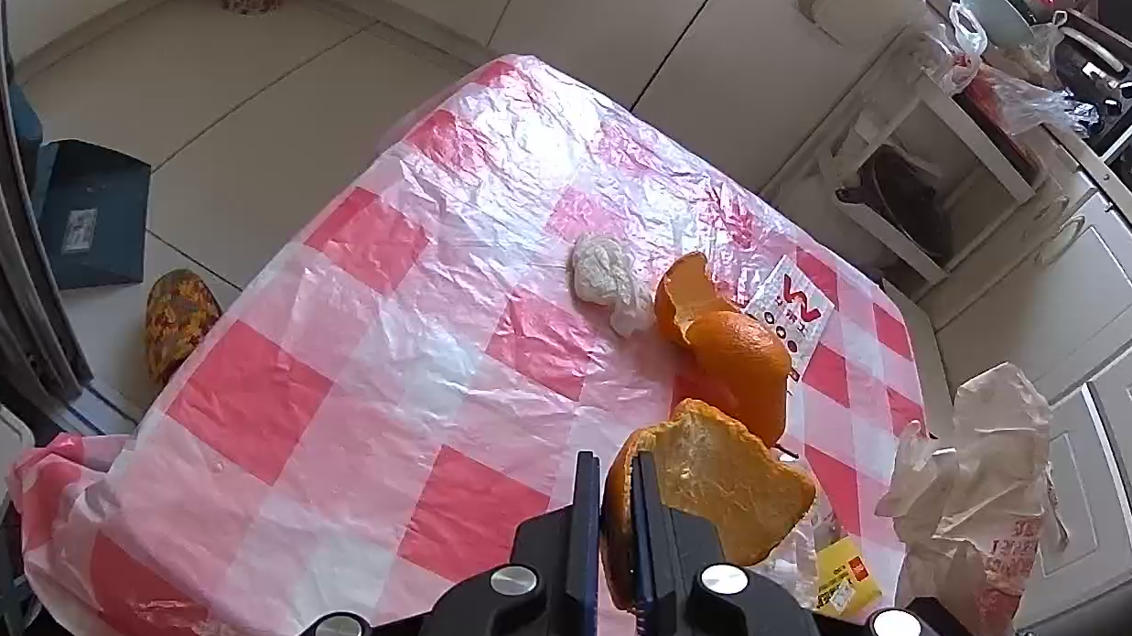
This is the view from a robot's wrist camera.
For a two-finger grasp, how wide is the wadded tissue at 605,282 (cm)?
4.1
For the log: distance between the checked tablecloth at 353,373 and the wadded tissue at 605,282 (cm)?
16.1
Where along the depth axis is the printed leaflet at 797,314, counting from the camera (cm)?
44.7
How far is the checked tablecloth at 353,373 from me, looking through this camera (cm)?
23.3
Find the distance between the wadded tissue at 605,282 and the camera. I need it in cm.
33.8
